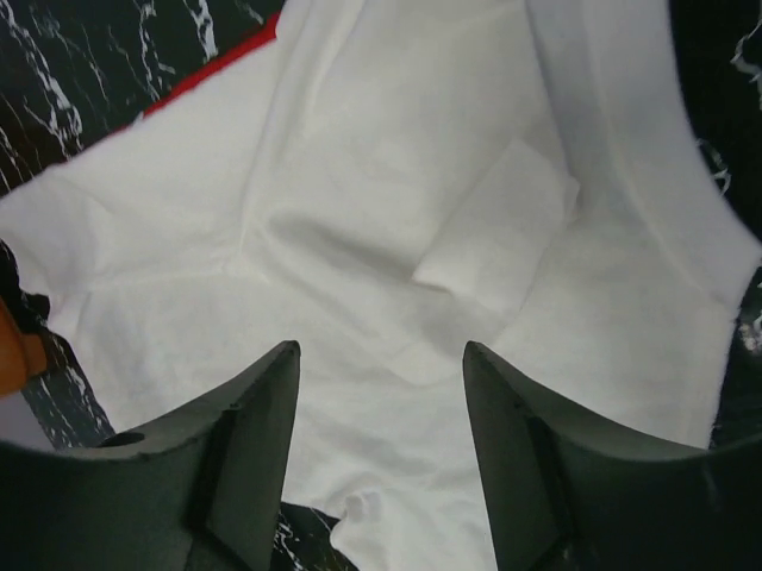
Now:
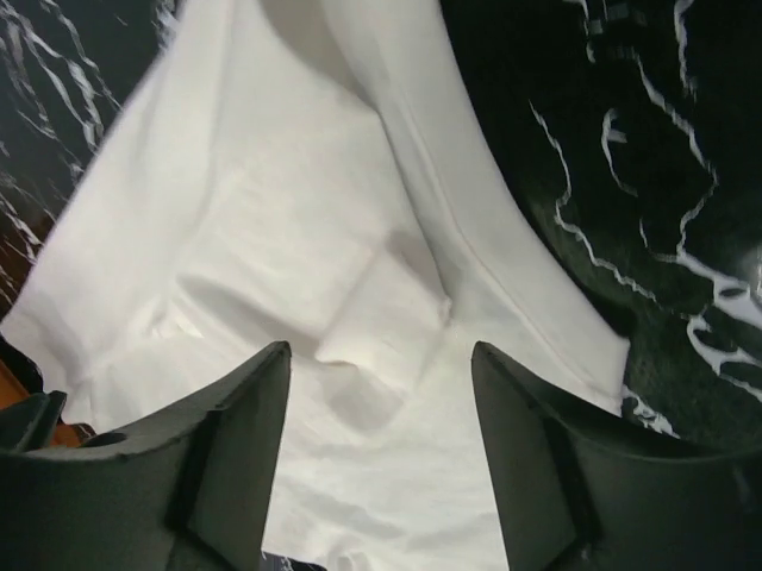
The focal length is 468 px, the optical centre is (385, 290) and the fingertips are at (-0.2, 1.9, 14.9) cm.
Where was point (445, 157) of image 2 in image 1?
out of view
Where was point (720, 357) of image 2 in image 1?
out of view
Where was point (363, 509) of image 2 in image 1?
[393, 444]
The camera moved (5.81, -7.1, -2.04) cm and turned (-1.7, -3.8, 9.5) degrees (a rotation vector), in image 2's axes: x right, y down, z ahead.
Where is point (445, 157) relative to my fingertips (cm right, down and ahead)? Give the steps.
In image 1: out of view, so can't triangulate
Estimated depth ≈ 17.9 cm
Right of the camera = (x - centre x) × depth / focal length = (445 - 385) × 17.9 / 468 = 2.3 cm
Down from the camera = (y - centre y) × depth / focal length = (157 - 290) × 17.9 / 468 = -5.1 cm
Offset = (right, down, depth) - fingertips = (2.3, -5.1, 17.9) - (-0.2, 1.9, 14.9) = (2.5, -7.0, 3.0) cm
Between the fingers? no
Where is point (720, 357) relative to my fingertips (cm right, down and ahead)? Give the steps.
In image 1: out of view, so can't triangulate
Estimated depth ≈ 16.3 cm
Right of the camera ≈ 11.9 cm
Down from the camera ≈ 2.4 cm
Offset = (right, down, depth) - fingertips = (11.9, 2.4, 16.3) - (-0.2, 1.9, 14.9) = (12.1, 0.5, 1.4) cm
Between the fingers? no
